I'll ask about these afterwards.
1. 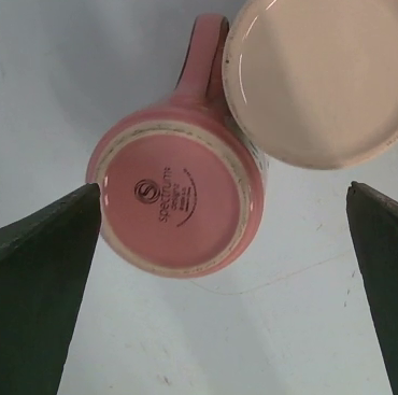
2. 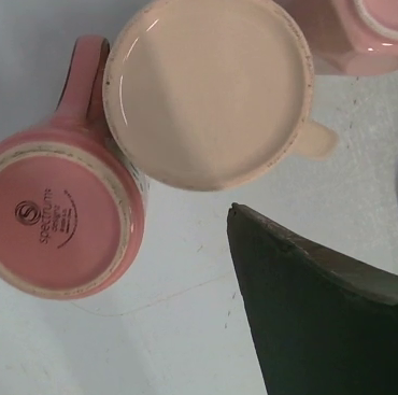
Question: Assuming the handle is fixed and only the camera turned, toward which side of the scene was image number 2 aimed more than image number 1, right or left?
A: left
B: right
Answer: B

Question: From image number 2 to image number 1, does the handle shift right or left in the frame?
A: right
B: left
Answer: A

